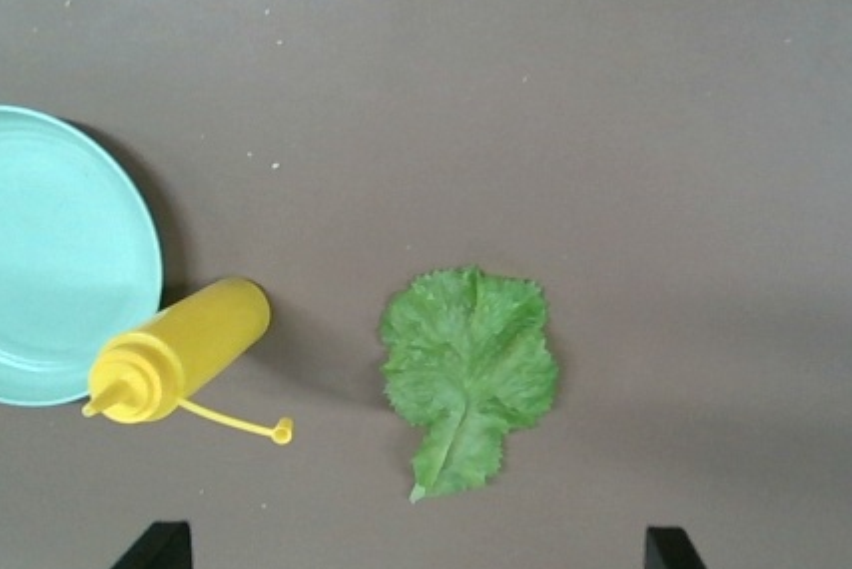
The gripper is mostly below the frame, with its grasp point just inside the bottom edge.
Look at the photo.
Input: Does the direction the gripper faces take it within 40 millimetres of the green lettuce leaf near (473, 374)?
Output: No.
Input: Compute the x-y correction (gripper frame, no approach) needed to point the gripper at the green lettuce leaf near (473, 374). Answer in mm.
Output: Right: 13 millimetres / down: 53 millimetres.
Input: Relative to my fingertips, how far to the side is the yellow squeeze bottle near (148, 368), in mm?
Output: Left: 146 millimetres.
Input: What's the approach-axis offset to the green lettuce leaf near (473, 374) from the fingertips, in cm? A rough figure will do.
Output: 34 centimetres.
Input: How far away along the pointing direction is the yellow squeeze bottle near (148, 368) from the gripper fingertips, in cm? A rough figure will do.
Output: 21 centimetres.
